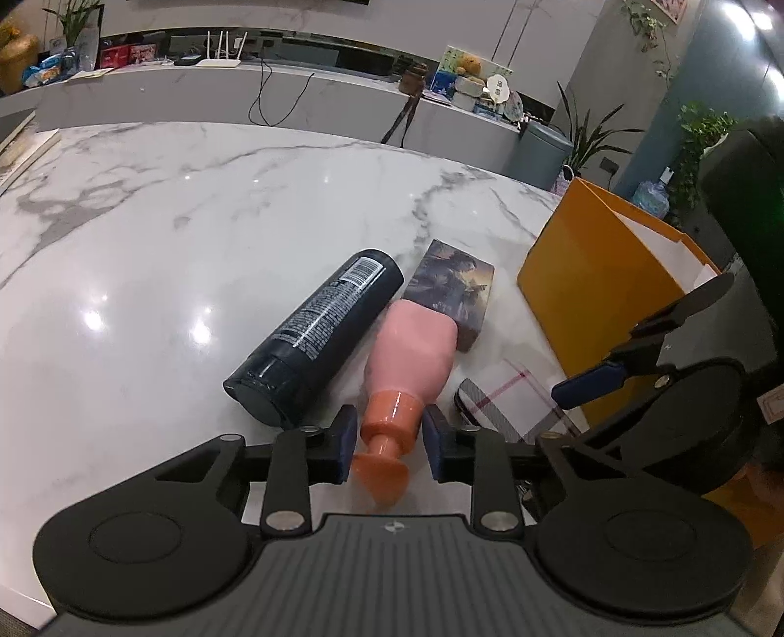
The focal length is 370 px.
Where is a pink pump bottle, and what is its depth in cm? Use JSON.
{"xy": [417, 343], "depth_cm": 16.8}
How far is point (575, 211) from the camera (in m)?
0.252
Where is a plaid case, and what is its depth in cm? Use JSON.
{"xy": [505, 397], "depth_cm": 19.8}
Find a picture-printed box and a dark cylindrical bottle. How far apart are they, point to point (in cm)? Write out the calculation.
Picture-printed box: at (456, 289), depth ≈ 25.0 cm
Dark cylindrical bottle: at (319, 333), depth ≈ 17.9 cm
Difference in the image plane ≈ 8.5 cm
Depth difference = 25.0 - 17.9 = 7.1 cm
Distance = √(difference in the image plane² + depth difference²) = √(8.5² + 7.1²) = 11.1 cm
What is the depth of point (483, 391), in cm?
19.9
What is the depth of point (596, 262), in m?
0.233
